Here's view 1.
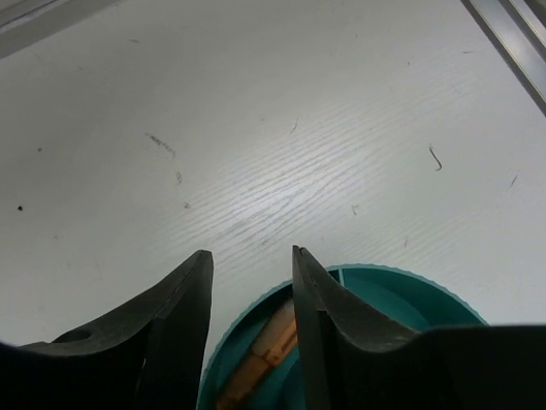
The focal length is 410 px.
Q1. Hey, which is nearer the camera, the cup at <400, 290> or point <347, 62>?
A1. The cup at <400, 290> sits closer.

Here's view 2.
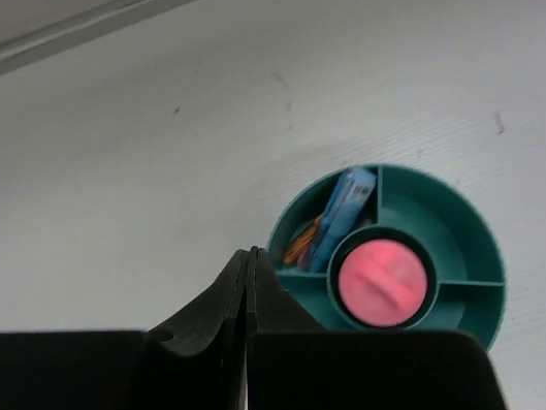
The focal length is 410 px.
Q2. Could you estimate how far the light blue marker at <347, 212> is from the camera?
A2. It's roughly 27.0 cm from the lens.

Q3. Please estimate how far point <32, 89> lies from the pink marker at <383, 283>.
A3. About 43.3 cm apart.

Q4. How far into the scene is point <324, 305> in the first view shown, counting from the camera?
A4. Approximately 9.1 cm.

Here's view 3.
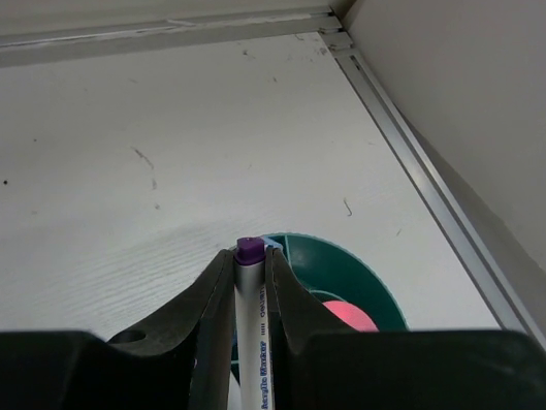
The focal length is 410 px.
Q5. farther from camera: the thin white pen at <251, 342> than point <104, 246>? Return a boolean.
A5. false

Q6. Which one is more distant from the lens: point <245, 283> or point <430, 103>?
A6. Probably point <430, 103>.

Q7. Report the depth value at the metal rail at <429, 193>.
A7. Somewhere near 46.8 cm.

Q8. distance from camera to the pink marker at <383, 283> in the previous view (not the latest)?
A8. I'd say 19.3 cm.

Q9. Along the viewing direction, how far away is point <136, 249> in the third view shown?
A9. 32.1 cm from the camera.

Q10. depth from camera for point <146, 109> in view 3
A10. Looks like 38.0 cm.

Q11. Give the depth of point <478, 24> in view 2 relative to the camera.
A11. Maybe 37.2 cm.

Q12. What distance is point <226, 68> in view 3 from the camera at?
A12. Depth: 43.5 cm.

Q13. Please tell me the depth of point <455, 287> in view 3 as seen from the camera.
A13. Depth: 40.3 cm.

